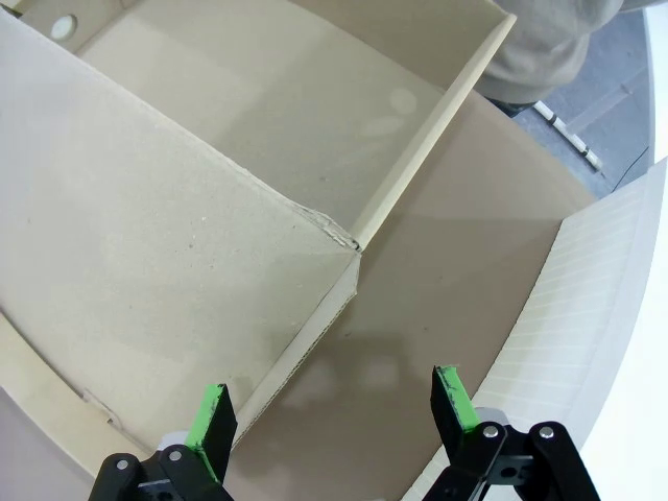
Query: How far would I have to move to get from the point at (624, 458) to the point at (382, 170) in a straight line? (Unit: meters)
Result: 0.236 m
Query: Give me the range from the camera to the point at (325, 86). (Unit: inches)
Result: 10.7 in
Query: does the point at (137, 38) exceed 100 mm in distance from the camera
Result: Yes
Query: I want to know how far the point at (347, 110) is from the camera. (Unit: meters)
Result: 0.268 m
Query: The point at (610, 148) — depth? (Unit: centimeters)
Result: 114.0 cm
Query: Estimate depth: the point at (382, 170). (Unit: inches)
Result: 10.3 in
